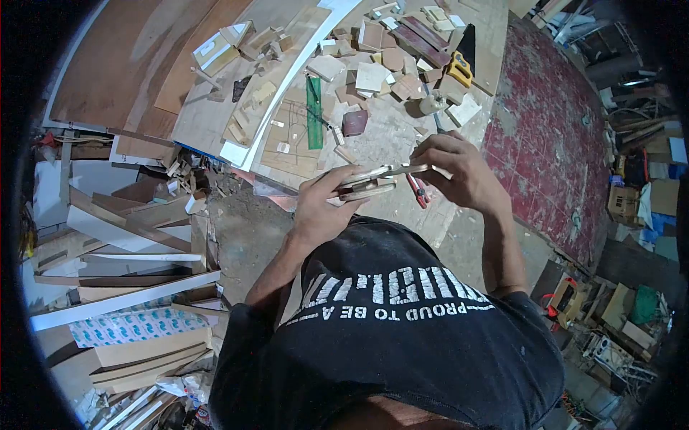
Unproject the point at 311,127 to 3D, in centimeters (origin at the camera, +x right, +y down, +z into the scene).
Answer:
(-14.2, -29.8, 64.0)

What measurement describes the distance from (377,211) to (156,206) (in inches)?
57.13

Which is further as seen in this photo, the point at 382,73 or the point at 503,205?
the point at 382,73

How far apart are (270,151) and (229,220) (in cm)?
102.4

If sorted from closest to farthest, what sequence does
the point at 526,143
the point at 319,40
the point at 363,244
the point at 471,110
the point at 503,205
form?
the point at 503,205
the point at 363,244
the point at 319,40
the point at 471,110
the point at 526,143

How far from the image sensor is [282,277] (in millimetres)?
328

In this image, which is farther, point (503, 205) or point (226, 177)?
point (226, 177)

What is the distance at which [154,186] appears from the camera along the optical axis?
1.023 metres

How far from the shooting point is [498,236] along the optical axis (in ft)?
0.925

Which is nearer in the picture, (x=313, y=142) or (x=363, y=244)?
(x=363, y=244)

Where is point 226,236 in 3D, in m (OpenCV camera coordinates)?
(-0.961, 0.105, 1.431)

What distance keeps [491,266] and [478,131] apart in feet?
1.933

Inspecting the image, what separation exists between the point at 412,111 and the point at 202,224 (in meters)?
1.587

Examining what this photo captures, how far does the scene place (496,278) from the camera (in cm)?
32.8

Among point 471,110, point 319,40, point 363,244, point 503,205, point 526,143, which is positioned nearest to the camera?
point 503,205

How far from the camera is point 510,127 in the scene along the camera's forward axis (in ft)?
4.154

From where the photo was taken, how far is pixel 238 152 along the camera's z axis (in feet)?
2.023

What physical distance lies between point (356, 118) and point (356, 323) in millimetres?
591

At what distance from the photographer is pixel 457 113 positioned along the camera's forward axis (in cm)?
63.7

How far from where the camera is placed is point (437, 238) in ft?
2.427

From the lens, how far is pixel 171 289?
115.1 centimetres

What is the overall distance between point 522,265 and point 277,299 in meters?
0.444

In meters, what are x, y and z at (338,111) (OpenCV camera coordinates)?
(-0.058, -0.354, 0.642)
